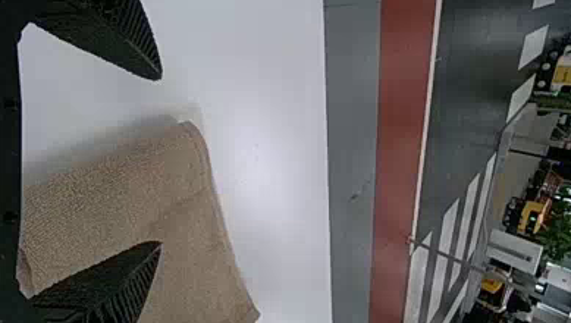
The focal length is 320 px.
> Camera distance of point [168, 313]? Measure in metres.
0.34
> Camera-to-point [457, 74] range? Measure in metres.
3.21
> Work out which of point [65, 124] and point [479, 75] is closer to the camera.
point [65, 124]
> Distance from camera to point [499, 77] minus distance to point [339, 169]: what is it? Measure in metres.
2.52
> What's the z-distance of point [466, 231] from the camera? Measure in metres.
5.52
